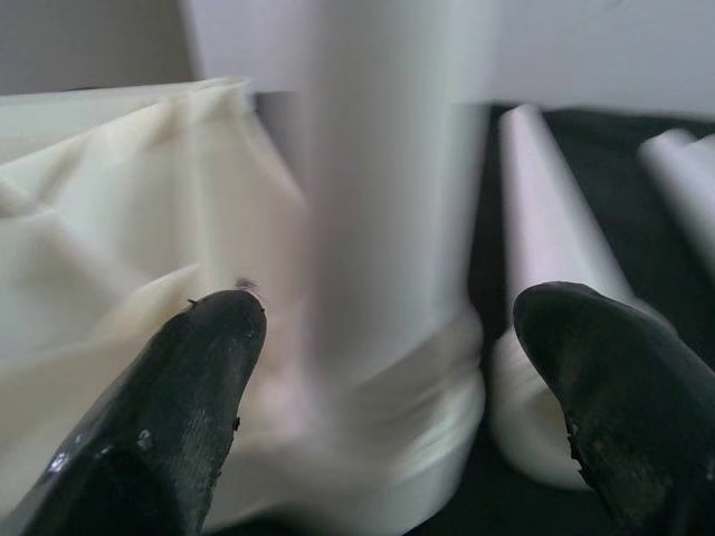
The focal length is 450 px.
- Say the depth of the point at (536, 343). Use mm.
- Roughly 94 millimetres.
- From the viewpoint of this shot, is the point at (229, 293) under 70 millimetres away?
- no
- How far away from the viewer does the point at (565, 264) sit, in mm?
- It's roughly 178 millimetres from the lens.
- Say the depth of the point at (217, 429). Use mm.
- About 72 millimetres.
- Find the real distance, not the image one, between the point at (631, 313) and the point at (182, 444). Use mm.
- roughly 73 millimetres
